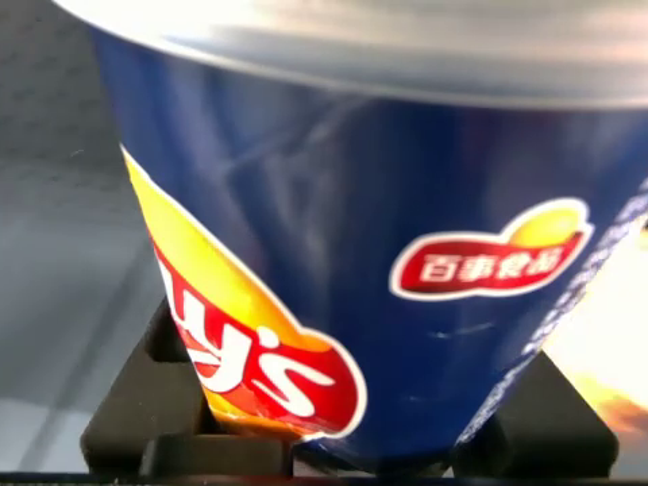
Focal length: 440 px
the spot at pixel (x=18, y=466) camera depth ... 0.259 meters.
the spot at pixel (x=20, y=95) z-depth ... 0.308 meters.
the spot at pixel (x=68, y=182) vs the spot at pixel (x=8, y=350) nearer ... The spot at pixel (x=8, y=350).
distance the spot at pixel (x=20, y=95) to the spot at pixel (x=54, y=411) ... 0.229 meters.
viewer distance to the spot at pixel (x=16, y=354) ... 0.304 meters.
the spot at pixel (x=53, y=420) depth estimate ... 0.276 meters.
